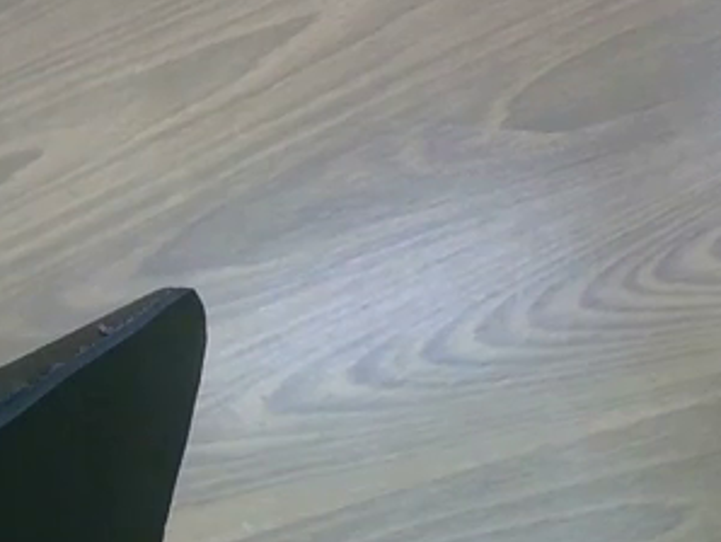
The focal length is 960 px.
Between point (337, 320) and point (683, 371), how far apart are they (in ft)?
0.413

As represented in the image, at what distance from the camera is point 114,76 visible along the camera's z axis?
40.4 cm

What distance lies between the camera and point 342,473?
35.6 cm

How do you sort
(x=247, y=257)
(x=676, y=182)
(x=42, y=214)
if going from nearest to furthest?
1. (x=676, y=182)
2. (x=247, y=257)
3. (x=42, y=214)

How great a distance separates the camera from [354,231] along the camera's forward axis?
1.171ft

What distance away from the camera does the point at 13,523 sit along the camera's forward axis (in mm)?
102

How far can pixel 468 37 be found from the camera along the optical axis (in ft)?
1.118

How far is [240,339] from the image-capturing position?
1.231ft

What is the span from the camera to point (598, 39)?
0.321 m

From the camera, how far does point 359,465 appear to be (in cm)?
35.4

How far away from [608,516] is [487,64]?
16.1cm

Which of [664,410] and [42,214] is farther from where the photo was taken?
[42,214]

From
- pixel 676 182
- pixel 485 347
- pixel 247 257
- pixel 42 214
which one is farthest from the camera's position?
pixel 42 214

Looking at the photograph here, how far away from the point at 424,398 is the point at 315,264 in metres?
0.064

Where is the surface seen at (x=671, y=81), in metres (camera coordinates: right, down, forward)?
(0.105, -0.064, 0.310)

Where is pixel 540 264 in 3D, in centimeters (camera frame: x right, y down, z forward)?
(6.2, -0.2, 32.8)

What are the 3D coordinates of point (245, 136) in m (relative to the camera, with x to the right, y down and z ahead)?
(-0.043, -0.052, 0.377)

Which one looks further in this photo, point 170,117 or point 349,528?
point 170,117

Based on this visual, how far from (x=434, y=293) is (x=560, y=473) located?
0.075 metres

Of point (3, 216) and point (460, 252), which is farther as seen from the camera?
point (3, 216)

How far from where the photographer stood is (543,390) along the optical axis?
1.070 ft

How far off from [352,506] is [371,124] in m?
0.138

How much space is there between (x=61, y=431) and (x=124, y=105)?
12.15 inches
